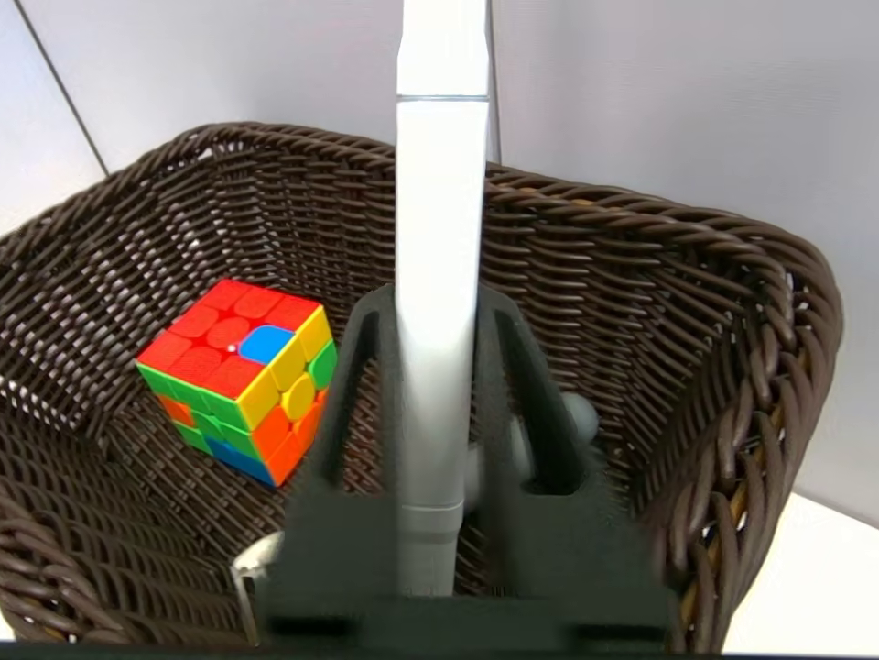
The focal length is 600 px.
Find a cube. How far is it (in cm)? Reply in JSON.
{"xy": [236, 369], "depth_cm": 22.1}
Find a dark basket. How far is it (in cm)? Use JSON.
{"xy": [676, 296], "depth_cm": 18.7}
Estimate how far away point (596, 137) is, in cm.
19.8
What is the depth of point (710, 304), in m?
0.178
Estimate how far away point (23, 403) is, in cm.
25.8
